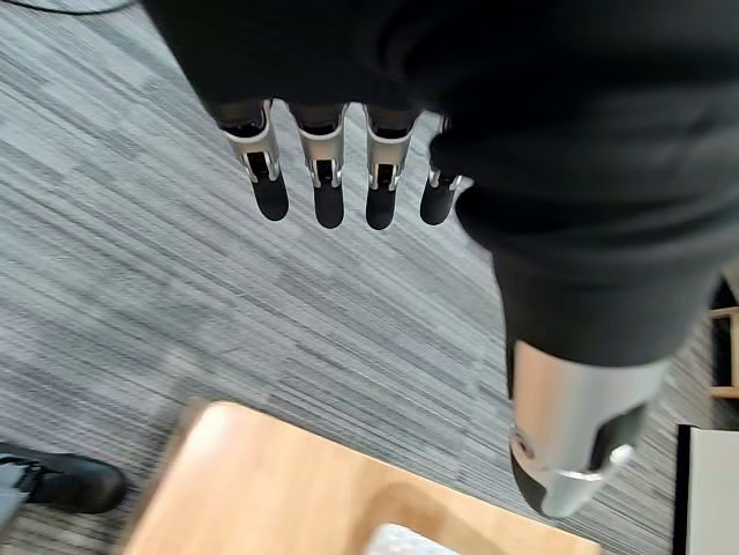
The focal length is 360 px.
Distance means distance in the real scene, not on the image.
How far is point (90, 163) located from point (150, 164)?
0.278 feet

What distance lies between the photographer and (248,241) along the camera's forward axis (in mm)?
678

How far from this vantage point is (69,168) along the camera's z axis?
1.849 ft

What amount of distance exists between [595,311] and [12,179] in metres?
0.77

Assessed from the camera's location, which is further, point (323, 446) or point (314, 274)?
point (314, 274)

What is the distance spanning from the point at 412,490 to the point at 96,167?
67.8 centimetres

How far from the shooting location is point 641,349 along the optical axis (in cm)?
6.1

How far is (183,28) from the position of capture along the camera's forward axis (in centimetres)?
6.3

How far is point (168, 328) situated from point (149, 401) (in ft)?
0.38

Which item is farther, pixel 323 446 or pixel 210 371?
pixel 210 371

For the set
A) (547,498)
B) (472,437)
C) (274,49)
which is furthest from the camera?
(472,437)

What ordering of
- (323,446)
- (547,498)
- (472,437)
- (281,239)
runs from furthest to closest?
(472,437) > (281,239) > (323,446) > (547,498)

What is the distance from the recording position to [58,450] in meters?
0.48

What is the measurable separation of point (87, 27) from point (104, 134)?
0.693ft

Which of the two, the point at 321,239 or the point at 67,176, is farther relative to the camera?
the point at 321,239

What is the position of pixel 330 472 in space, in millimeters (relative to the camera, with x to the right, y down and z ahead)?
(-35, 128, 262)

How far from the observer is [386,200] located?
173mm

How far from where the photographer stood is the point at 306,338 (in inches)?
27.48

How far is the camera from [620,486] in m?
1.17

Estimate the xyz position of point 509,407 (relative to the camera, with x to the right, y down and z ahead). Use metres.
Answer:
(0.353, 0.296, 0.961)

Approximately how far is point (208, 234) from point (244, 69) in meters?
0.64

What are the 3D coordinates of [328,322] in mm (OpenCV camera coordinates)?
(-102, 50, 729)

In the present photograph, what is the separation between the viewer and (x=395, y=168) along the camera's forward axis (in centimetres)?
15.7
